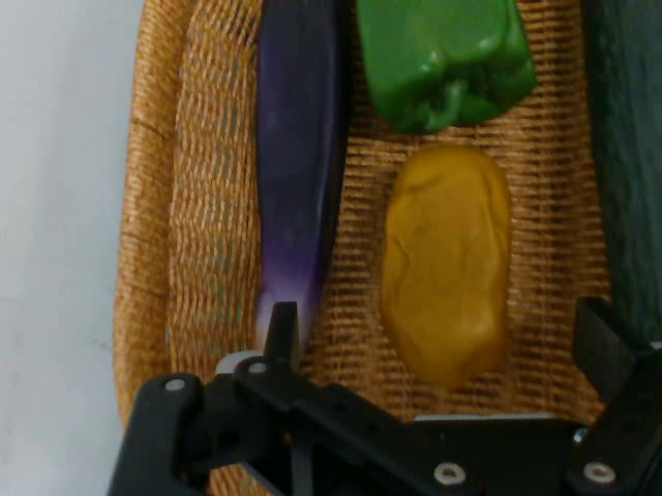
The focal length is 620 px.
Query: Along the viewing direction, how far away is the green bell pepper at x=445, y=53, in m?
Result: around 0.227m
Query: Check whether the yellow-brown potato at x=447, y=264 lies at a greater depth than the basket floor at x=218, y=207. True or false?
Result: false
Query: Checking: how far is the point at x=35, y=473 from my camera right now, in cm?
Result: around 31.0cm
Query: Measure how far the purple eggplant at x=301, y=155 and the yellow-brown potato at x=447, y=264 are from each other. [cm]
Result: around 7.9cm
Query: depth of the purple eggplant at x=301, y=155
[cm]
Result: around 25.9cm
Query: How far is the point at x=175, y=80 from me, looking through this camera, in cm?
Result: around 26.7cm
